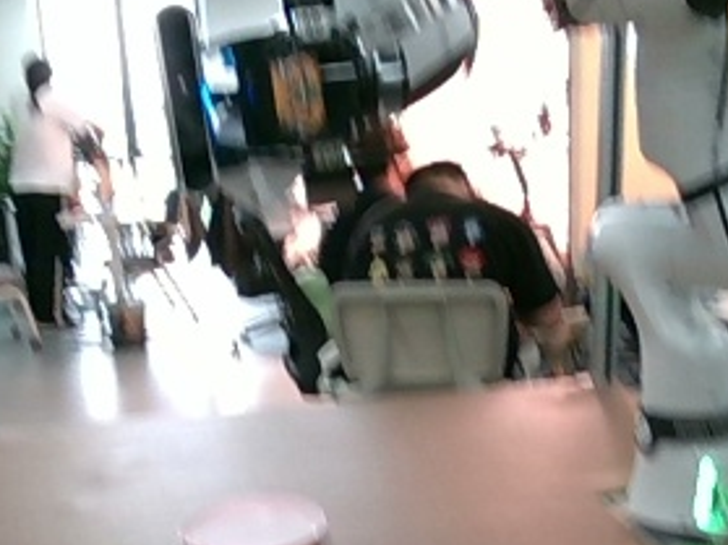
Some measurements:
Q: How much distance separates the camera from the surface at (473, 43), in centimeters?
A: 71.3 cm from the camera.
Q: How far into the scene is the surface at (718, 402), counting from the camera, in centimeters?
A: About 120.1 cm.
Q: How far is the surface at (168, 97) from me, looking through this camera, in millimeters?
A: Roughly 639 mm.
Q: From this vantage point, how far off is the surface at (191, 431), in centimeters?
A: Roughly 173.0 cm from the viewpoint.
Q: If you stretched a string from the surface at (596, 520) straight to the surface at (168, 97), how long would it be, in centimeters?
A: Roughly 85.8 cm in a straight line.
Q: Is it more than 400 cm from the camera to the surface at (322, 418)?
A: No
